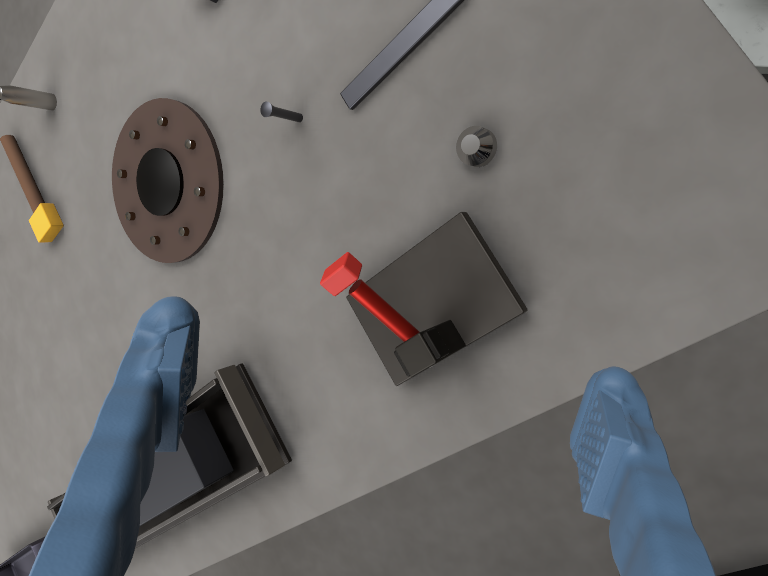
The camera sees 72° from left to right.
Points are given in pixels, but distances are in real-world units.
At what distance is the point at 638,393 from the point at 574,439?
26 mm

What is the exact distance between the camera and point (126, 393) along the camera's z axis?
0.121 meters

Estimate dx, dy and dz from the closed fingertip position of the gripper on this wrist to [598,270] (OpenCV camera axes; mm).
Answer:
(184, -44, 283)

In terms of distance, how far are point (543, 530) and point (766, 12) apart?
103.2 centimetres

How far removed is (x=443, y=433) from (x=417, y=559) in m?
0.920

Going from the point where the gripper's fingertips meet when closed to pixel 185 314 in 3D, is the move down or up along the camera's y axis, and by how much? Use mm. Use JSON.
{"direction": "up", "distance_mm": 21}

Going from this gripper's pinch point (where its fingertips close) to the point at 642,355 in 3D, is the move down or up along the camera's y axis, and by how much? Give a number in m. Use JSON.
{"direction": "down", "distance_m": 0.029}

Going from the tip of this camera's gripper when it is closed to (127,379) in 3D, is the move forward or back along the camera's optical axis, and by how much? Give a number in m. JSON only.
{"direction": "back", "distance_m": 0.047}

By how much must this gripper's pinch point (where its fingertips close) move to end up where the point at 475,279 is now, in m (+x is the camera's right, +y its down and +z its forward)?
(0.083, -0.036, 0.317)

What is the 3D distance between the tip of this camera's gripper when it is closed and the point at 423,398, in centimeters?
39.8

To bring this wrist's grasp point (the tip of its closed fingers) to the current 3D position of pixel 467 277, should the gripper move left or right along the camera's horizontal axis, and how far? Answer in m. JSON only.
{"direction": "right", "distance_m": 0.076}

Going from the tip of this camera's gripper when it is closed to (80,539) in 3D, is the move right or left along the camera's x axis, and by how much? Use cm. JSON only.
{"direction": "left", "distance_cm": 5.0}

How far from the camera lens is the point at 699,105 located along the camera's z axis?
16.04 inches

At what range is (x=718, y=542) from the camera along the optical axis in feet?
3.186

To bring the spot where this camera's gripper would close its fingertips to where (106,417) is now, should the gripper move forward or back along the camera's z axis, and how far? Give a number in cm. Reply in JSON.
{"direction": "back", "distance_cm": 6.3}

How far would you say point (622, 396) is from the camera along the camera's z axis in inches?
6.14

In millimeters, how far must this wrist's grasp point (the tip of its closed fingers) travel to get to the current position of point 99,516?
100

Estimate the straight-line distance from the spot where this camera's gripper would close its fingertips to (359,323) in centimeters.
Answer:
41.7

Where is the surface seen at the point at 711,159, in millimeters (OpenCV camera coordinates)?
(253, -99, 408)

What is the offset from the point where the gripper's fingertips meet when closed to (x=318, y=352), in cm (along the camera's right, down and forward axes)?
(-8.0, 4.8, 45.0)
